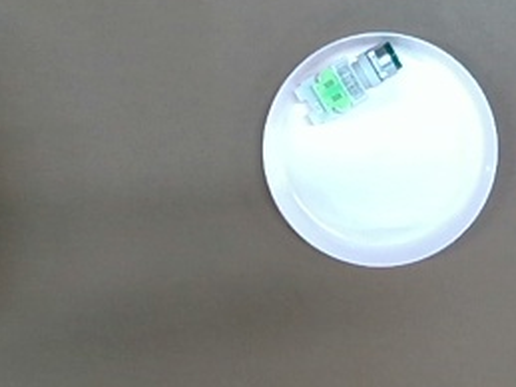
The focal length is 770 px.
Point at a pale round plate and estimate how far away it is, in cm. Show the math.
Pixel: (383, 184)
Edges: (263, 149), (497, 149)
Apparent size = 497 - 263 = 234 px
True size ~ 18.4 cm
Distance from the camera = focal length * true size / apparent size = 770 * 18.4 / 234 = 60.5 cm
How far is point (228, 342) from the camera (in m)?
0.642
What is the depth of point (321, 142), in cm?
61.9
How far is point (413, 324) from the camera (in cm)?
63.6
